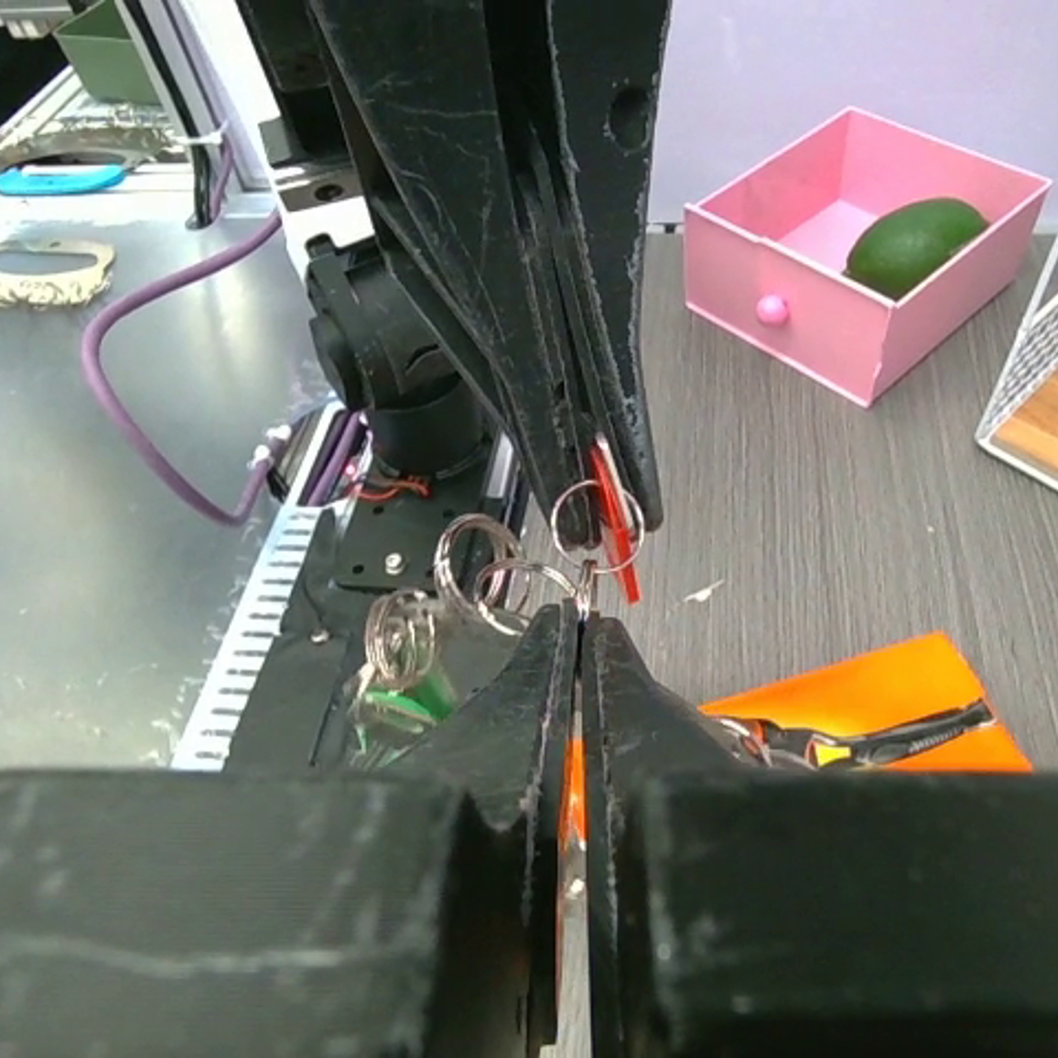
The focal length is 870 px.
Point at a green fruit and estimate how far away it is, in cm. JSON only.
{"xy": [911, 241], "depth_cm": 50.2}
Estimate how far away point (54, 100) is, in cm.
85.6
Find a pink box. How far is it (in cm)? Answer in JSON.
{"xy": [803, 325], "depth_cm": 50.3}
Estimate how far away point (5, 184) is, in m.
0.75
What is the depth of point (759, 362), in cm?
53.6
